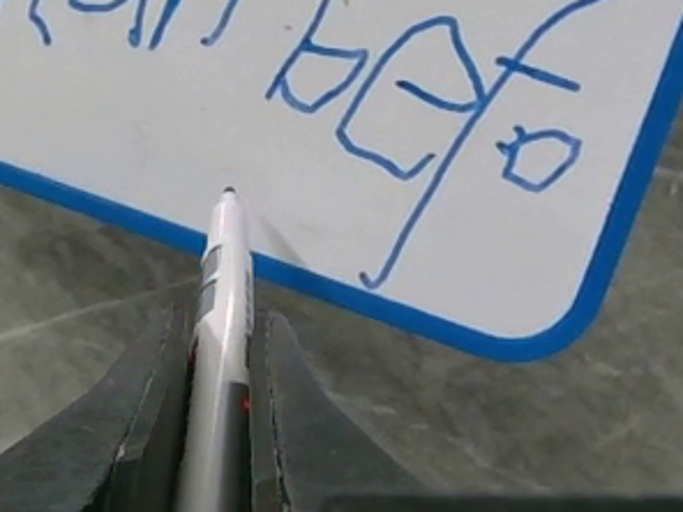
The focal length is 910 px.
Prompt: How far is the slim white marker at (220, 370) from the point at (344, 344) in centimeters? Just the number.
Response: 29.6

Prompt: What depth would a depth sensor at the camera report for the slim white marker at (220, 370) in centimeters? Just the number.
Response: 13.1

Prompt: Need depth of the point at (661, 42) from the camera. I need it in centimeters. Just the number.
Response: 20.4

